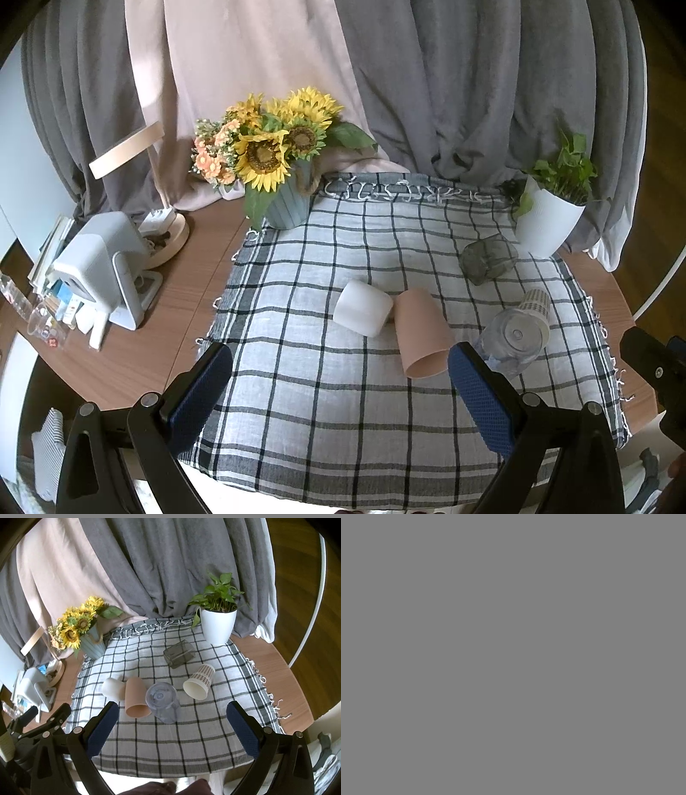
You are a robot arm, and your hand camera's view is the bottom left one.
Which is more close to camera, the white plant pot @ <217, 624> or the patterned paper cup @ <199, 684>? the patterned paper cup
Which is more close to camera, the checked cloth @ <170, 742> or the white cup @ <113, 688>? the checked cloth
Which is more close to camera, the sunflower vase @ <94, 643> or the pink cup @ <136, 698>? the pink cup
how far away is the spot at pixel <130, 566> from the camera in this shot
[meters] 0.395 m
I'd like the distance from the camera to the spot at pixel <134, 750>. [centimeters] 28.3 cm
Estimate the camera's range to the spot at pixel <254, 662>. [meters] 0.415 m
